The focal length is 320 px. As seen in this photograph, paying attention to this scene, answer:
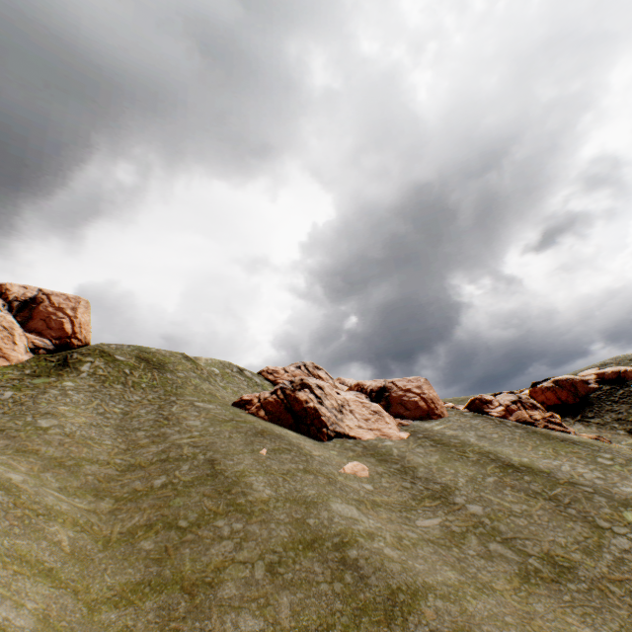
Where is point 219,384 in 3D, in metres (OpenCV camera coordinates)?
(-13.79, 9.83, 45.25)

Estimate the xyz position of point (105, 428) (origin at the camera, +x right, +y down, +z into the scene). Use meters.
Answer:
(-16.55, 8.80, 24.81)

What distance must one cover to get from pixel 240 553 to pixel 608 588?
1627cm

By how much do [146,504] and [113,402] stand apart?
57.7 feet

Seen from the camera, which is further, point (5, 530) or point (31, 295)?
point (31, 295)

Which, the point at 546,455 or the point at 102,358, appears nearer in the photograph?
the point at 546,455

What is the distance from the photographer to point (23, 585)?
9.81 m

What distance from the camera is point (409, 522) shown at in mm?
17938

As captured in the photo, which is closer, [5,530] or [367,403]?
[5,530]

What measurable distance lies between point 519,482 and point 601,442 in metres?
15.2

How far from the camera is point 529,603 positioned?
13.0 meters

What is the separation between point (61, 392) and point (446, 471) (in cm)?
3413

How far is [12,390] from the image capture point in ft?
91.2

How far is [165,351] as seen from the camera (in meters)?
47.2

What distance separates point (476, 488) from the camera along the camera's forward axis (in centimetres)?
2155

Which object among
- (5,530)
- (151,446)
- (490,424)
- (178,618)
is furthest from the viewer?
(490,424)

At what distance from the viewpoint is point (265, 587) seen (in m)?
12.0

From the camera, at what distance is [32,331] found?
3909cm

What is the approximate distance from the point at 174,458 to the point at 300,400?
48.2 ft

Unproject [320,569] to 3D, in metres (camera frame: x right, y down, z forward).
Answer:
(0.18, 10.40, 12.97)

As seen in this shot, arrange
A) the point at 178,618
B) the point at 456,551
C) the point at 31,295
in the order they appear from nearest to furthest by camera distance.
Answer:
the point at 178,618 → the point at 456,551 → the point at 31,295

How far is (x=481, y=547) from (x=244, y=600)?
40.2 feet

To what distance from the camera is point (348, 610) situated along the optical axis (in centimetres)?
1133
